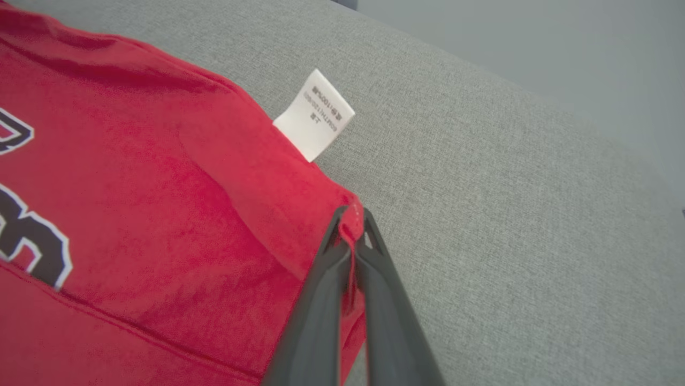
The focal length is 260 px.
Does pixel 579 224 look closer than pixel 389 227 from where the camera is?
No

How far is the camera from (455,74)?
0.246m

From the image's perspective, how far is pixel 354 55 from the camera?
0.227m

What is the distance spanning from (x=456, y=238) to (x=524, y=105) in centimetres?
17.2

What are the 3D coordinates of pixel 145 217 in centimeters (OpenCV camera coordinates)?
(-10.4, 1.4, 13.8)

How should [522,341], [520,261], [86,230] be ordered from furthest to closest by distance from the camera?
[520,261]
[522,341]
[86,230]

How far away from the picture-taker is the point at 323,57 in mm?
218

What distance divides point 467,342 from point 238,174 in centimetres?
15.6

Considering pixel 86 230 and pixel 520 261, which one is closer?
pixel 86 230

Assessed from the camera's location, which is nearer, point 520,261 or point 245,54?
point 520,261

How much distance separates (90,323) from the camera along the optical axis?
4.53 inches

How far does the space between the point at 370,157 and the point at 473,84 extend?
14.5 cm

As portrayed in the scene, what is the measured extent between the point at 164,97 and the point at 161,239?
8.7cm

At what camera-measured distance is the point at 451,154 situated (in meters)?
0.197

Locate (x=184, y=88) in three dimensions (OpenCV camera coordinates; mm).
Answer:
(-93, -61, 153)

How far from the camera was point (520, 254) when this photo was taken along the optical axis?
17.4cm

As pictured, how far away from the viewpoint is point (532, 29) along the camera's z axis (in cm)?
44.0

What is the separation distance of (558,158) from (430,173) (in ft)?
0.428

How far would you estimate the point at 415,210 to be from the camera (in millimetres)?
171

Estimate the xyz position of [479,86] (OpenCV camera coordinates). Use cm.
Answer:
(13.0, -10.0, 24.5)

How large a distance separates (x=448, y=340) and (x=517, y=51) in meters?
0.547

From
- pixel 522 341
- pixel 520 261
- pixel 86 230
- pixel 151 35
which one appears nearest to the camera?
pixel 86 230

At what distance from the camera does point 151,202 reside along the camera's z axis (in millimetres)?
141
